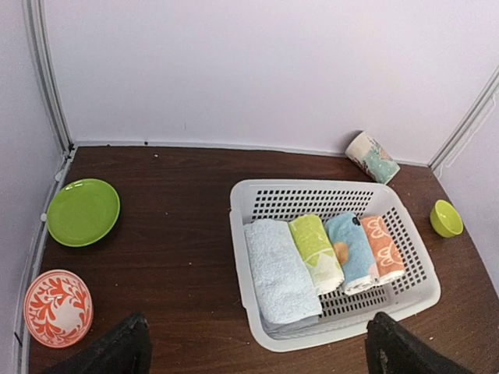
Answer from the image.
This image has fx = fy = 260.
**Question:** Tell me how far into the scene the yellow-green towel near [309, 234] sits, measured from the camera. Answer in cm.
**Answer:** ~43.7 centimetres

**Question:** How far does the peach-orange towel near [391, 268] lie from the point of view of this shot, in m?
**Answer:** ~0.427 metres

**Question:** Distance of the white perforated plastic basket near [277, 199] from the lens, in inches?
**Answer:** ~17.9 inches

